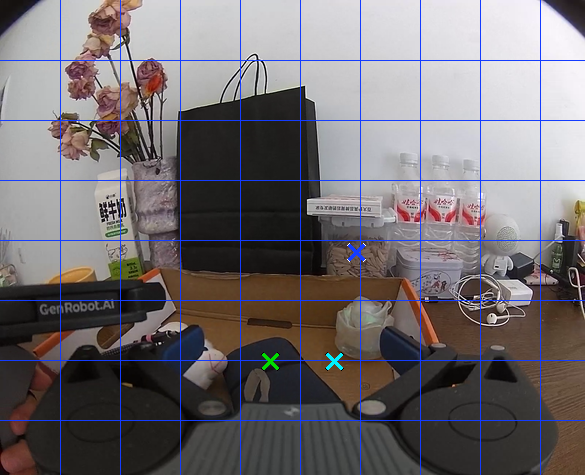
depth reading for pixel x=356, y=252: 412 millimetres.
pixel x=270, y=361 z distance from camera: 217 millimetres.
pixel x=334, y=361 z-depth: 271 millimetres.
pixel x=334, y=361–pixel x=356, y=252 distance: 193 millimetres.
